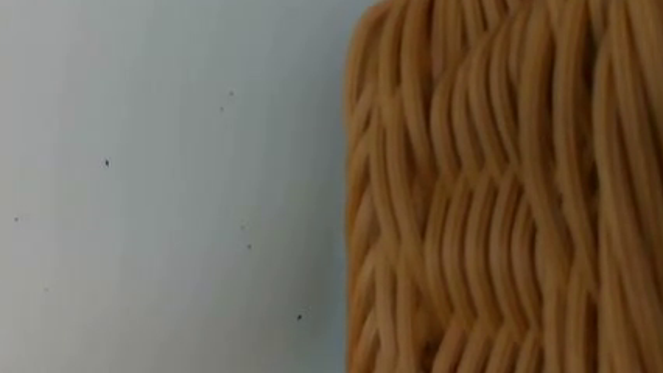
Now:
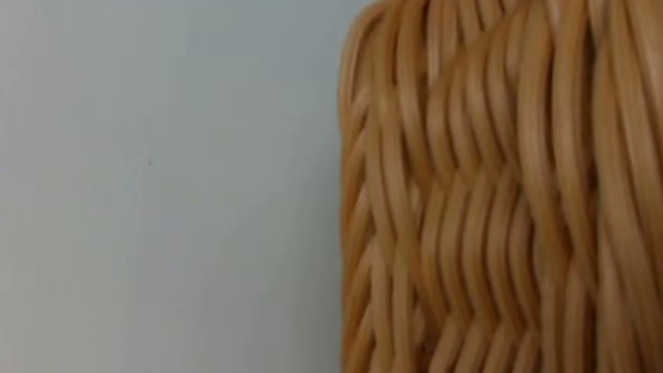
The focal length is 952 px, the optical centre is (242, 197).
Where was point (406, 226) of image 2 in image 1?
moved
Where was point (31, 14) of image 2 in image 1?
out of view
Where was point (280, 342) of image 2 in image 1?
out of view
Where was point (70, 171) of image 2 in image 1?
out of view
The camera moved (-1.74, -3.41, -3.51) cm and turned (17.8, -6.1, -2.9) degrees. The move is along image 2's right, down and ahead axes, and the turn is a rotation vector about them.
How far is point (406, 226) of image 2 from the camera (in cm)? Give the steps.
Match in image 1: it moved, so can't triangulate
Estimated depth ≈ 14.7 cm
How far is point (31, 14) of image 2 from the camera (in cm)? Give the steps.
Match in image 1: out of view, so can't triangulate
Estimated depth ≈ 24.0 cm
